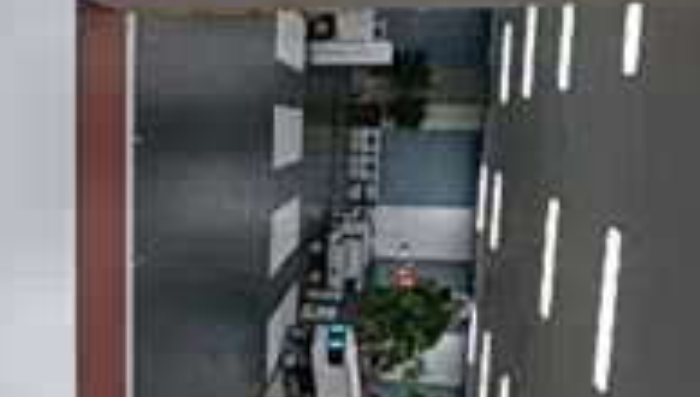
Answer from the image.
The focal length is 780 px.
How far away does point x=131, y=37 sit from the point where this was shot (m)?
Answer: 3.05
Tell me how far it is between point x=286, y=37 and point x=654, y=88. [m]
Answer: 3.02
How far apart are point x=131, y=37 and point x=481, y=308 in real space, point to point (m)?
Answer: 8.51
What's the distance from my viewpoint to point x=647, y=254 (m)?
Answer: 5.62
